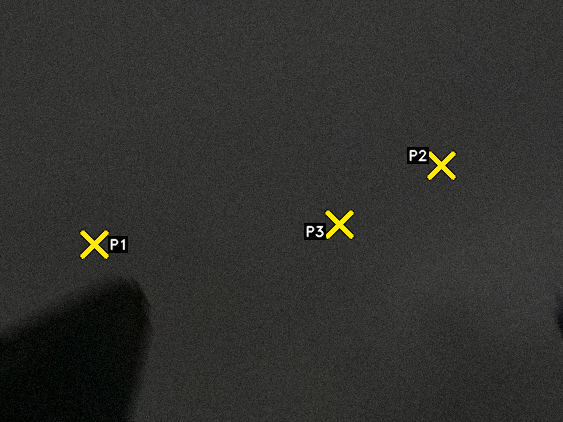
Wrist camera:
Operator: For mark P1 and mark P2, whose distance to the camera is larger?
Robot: Mark P1.
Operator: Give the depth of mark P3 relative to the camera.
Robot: 26.4cm.
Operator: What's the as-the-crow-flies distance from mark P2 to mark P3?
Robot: 4.0cm.
